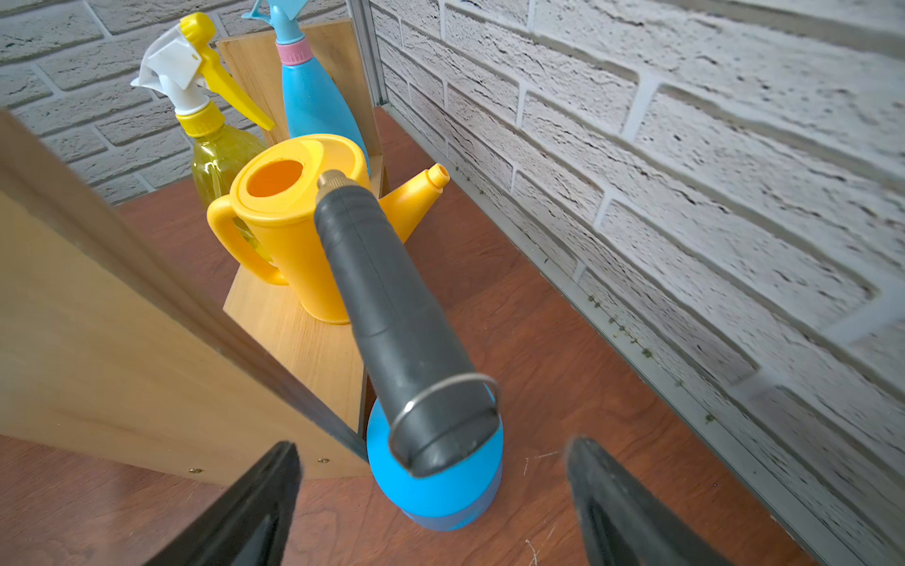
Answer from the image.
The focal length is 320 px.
Operator: Moving the light-blue spray bottle located at (318, 112) so it sits at the yellow watering can located at (256, 193): farther from the camera, or closer to the camera?
1) closer
2) farther
Robot: 1) closer
Operator: From the camera's view, does the gripper sit left or right of the translucent yellow spray bottle located at (180, 63)?
1) left
2) right
Robot: 2) right
Operator: To drag the yellow watering can located at (256, 193) across to the translucent yellow spray bottle located at (180, 63), does it go up or down in the image?
1) down
2) up
Robot: 2) up
Operator: Horizontal position check: is the translucent yellow spray bottle located at (180, 63) right or left of the light-blue spray bottle located at (318, 112) in the image?
1) left
2) right
Robot: 1) left
Operator: Does the light-blue spray bottle located at (318, 112) have to move farther from or closer to the camera to get to the translucent yellow spray bottle located at (180, 63)?
1) farther
2) closer
Robot: 2) closer
